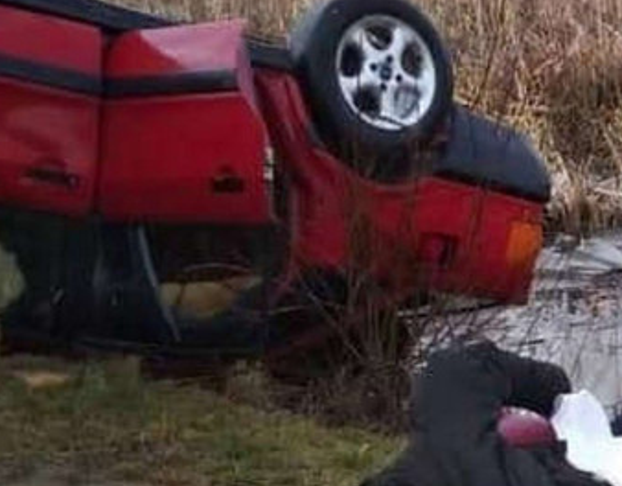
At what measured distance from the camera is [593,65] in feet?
45.2

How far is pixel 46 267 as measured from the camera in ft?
23.1

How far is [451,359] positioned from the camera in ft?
16.0

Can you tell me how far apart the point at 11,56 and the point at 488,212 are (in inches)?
64.1

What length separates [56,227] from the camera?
272 inches

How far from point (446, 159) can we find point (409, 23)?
446 millimetres

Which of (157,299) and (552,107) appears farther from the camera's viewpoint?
(552,107)

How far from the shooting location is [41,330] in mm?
7146

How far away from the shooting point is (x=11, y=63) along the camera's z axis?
6696 millimetres

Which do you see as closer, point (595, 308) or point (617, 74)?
point (595, 308)

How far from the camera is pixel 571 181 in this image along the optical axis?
12.5m

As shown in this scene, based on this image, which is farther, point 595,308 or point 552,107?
point 552,107

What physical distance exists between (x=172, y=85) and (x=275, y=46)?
446 millimetres

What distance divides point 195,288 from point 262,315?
224 millimetres

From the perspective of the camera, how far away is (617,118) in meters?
13.7

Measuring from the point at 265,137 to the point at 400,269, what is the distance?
710 mm

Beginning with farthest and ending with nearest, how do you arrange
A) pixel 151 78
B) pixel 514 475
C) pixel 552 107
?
1. pixel 552 107
2. pixel 151 78
3. pixel 514 475

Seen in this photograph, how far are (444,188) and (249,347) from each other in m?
0.80

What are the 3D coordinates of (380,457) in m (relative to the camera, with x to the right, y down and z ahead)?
(0.19, 0.58, 6.07)

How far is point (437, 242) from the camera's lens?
7167mm

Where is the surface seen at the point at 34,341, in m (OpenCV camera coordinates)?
(-0.87, 0.31, 7.15)

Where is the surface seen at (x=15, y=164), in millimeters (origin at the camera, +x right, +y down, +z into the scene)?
(-873, -231, 6732)

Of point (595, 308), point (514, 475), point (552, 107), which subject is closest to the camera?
point (514, 475)
